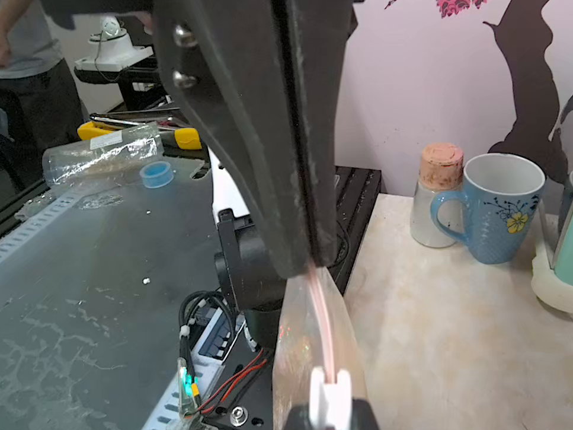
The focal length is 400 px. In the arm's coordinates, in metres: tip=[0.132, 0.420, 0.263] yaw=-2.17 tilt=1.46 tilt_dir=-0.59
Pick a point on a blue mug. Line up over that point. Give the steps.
Blue mug: at (506, 180)
Where the gripper would land: (334, 427)
Gap right in the image ≈ 0.191 m
Gap up in the image ≈ 0.342 m
Image right, in the arm's axes = (cos(yaw), sin(yaw)) = (cos(-2.17), sin(-2.17)) = (-0.564, -0.826)
Image up, in the arm's axes = (-sin(yaw), cos(yaw)) = (0.826, -0.564)
Move = gap right × image right + gap up × image up = 0.191 × (-0.564, -0.826) + 0.342 × (0.826, -0.564) = (0.175, -0.351) m
New position = tip + move = (0.132, 0.420) + (0.175, -0.351) = (0.307, 0.069) m
Length of the move = √(0.175² + (-0.351)²) = 0.392 m
Already lined up (within 0.02 m)? 0.392 ≥ 0.02, so no
